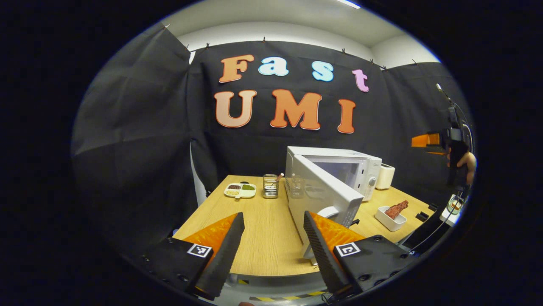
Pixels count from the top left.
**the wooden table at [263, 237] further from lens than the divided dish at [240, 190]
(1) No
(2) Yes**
(1) No

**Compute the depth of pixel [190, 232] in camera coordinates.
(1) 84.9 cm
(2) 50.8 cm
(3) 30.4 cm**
(3) 30.4 cm

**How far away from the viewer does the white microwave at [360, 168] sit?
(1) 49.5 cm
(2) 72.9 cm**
(1) 49.5 cm

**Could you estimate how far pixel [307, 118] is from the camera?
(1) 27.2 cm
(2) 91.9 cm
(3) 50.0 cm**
(2) 91.9 cm

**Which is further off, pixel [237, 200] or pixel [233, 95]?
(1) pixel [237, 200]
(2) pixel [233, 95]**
(2) pixel [233, 95]

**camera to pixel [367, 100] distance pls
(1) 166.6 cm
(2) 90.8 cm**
(2) 90.8 cm

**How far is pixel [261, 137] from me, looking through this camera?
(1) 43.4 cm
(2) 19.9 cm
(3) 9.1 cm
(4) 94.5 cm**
(4) 94.5 cm

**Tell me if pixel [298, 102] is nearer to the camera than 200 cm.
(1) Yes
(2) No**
(1) Yes

